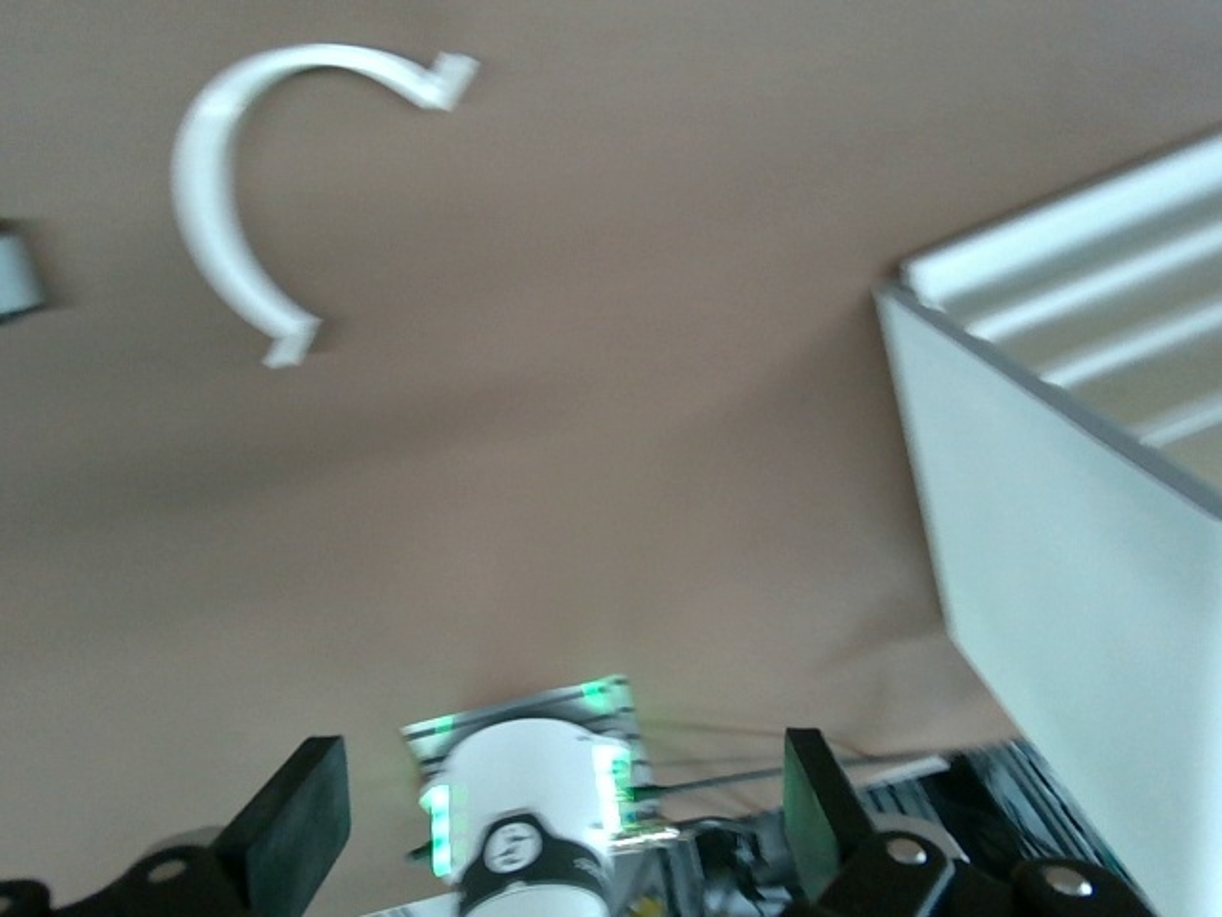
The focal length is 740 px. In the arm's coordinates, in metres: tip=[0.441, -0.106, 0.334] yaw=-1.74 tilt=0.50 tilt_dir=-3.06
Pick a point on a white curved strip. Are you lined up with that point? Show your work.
White curved strip: pixel (205, 209)
Spot straight below the gripper: (520, 274)
Gap right in the picture ≈ -0.164 m
Gap up in the picture ≈ 0.050 m
Picture right, in the arm's axes = (cos(yaw), sin(yaw)) = (cos(-1.74), sin(-1.74)) = (-0.168, -0.986)
Picture up, in the arm's axes = (-sin(yaw), cos(yaw)) = (0.986, -0.168)
Move = gap right · picture right + gap up · picture up = -0.164 · (-0.168, -0.986) + 0.050 · (0.986, -0.168) = (0.077, 0.153) m
Goal = tip + move = (0.441, -0.106) + (0.077, 0.153) = (0.518, 0.047) m
Length of the move = √(0.077² + 0.153²) = 0.171 m
Lined up (within 0.02 m)? 0.171 ≥ 0.02, so no
